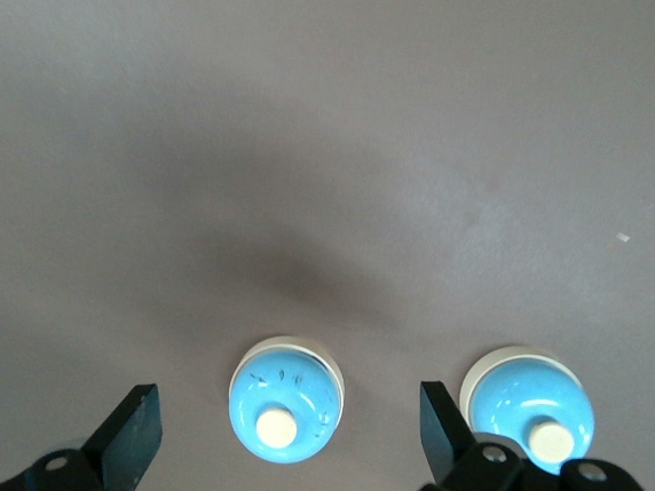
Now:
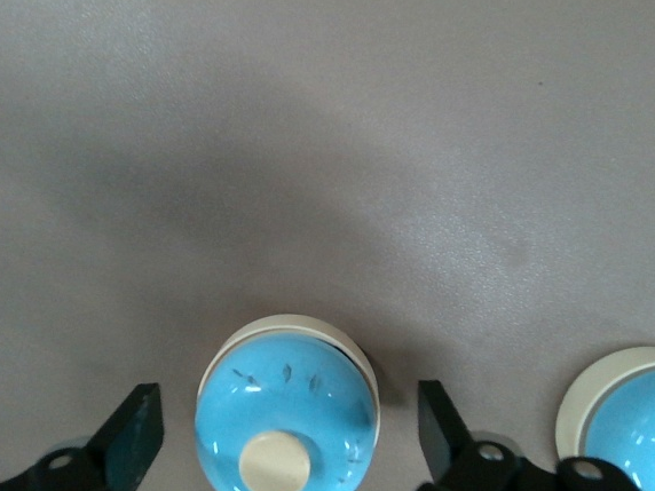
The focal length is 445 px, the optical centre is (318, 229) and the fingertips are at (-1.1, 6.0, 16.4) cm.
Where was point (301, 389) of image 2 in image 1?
[290, 383]
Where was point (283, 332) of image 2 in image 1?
[279, 349]
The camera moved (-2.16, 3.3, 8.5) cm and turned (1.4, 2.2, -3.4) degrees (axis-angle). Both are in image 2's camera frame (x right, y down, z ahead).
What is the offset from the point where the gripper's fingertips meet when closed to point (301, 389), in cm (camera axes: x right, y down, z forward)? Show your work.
Same point in image 1: (290, 383)
Lens distortion: small
With the camera's turn undone = (290, 383) rotated by (-1.4, -2.2, 3.4) degrees = (263, 393)
Disparity in x = 263 - 301 = -38 px
Pixels from centre = 263 - 318 = -55 px
Depth = (focal length * move right - pixels from centre * move ahead) / disparity = (445 * (-2.16) - (-55) * 8.5) / (-38) = (-961.2 - (-467.5)) / (-38) = -493.7 / (-38) = 13.0 cm
Right of the camera = (x - centre x) * depth / focal length = (301 - 318) * 13.0 / 445 = -0.5 cm
Down from the camera = (y - centre y) * depth / focal length = (389 - 229) * 13.0 / 445 = 4.7 cm
From the fingertips = (right, down, depth) - fingertips = (-0.5, 4.7, 13.0) - (-1.1, 6.0, 16.4) = (0.6, -1.3, -3.4) cm
Between the fingers? maybe
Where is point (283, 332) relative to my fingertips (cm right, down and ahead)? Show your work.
Same point in image 1: (279, 349)
Lens distortion: small
With the camera's turn undone = (279, 349) rotated by (-1.4, -2.2, 3.4) degrees = (254, 358)
Disparity in x = 254 - 283 = -29 px
Pixels from centre = 254 - 318 = -64 px
Depth = (focal length * move right - pixels from centre * move ahead) / disparity = (445 * (-2.16) - (-64) * 8.5) / (-29) = (-961.2 - (-544)) / (-29) = -417.2 / (-29) = 14.4 cm
Right of the camera = (x - centre x) * depth / focal length = (283 - 318) * 14.4 / 445 = -1.1 cm
Down from the camera = (y - centre y) * depth / focal length = (332 - 229) * 14.4 / 445 = 3.3 cm
From the fingertips = (right, down, depth) - fingertips = (-1.1, 3.3, 14.4) - (-1.1, 6.0, 16.4) = (0.0, -2.7, -2.0) cm
Between the fingers? no
